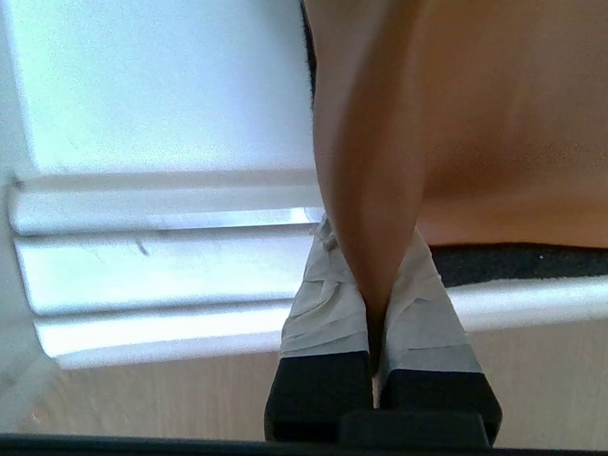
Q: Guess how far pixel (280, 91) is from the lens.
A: Depth: 17.8 centimeters.
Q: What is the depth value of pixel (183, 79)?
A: Somewhere near 18.2 centimeters.
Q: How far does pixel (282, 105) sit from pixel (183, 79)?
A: It comes to 4.4 centimeters.
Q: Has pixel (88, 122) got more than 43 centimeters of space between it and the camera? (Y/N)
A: N
